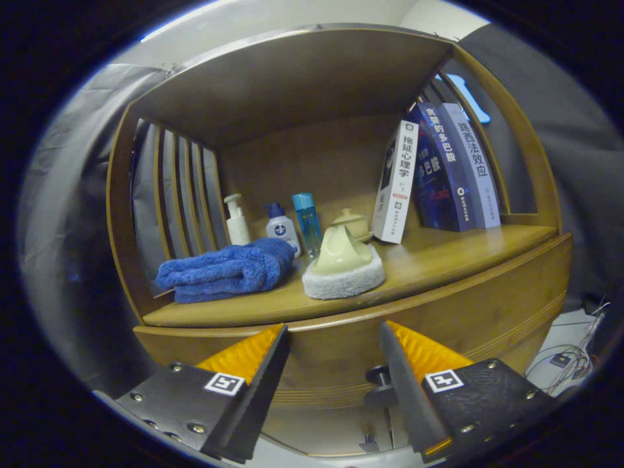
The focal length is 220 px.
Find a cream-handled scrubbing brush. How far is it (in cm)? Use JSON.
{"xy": [346, 273], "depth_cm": 16.2}
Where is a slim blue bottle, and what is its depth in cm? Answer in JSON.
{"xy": [302, 199], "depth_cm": 40.5}
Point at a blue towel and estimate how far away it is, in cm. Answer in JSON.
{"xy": [237, 270], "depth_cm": 21.0}
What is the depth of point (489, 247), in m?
0.183
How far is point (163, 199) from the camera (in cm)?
26.4
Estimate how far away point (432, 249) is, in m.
0.241
